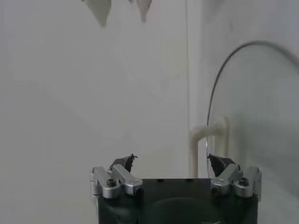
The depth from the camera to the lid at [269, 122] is 19.4cm.
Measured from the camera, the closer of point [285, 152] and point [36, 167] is point [285, 152].
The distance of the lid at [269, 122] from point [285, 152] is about 3.4cm.
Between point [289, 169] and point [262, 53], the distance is 11.8cm.
